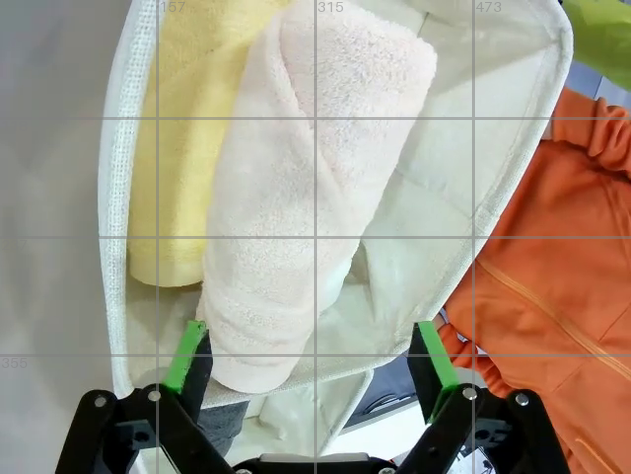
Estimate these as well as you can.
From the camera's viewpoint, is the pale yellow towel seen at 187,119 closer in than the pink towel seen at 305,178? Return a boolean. false
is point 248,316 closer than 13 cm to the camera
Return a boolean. false
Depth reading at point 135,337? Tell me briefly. Roughly 20.0 cm.
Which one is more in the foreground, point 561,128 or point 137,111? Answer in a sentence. It looks like point 137,111 is nearer.
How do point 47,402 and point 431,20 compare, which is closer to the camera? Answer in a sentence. Point 431,20 is in front.
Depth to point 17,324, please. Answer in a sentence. It's 23.0 cm away.
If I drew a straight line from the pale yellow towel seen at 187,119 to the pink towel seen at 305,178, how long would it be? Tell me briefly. About 7.1 cm, straight-line.
